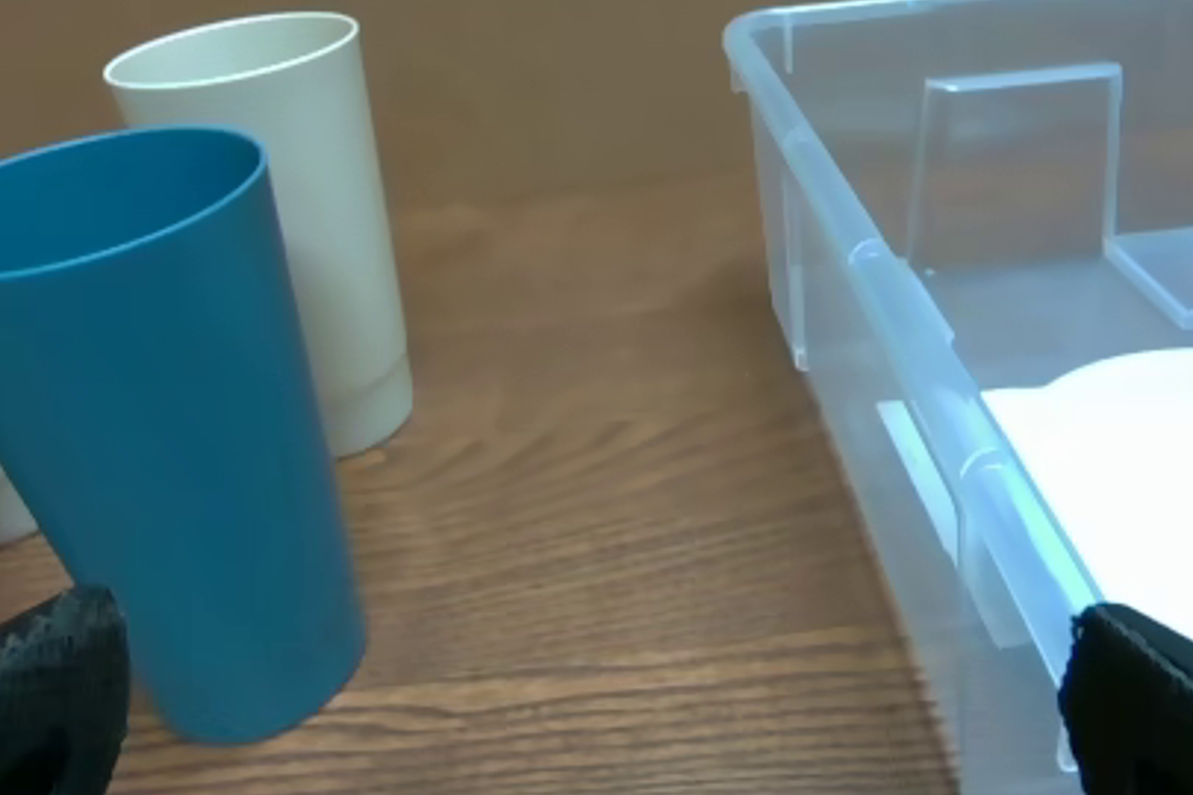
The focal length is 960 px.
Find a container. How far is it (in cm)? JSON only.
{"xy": [1109, 166], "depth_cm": 45.4}
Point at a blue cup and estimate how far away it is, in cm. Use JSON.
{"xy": [81, 266], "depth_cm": 19.9}
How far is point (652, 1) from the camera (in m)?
0.565
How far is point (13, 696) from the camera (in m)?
0.077
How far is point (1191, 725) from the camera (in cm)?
7.5
